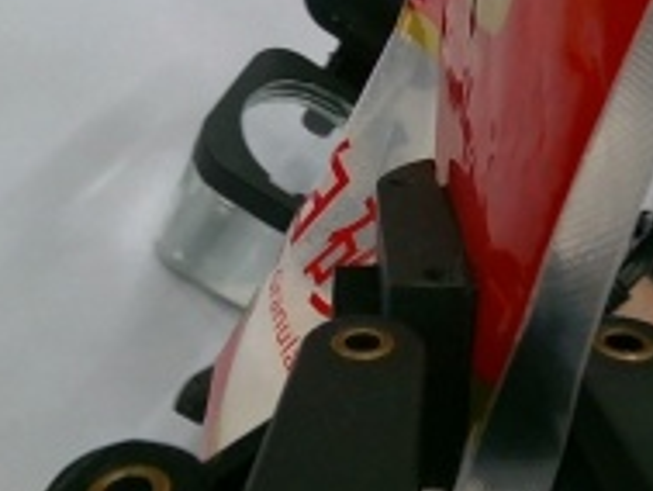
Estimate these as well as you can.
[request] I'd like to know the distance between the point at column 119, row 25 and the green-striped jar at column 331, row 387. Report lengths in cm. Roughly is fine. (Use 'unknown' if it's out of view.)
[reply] unknown
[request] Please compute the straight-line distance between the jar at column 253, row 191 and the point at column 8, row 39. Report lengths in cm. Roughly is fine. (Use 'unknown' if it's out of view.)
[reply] 17
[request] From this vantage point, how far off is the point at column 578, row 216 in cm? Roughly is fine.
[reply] 7
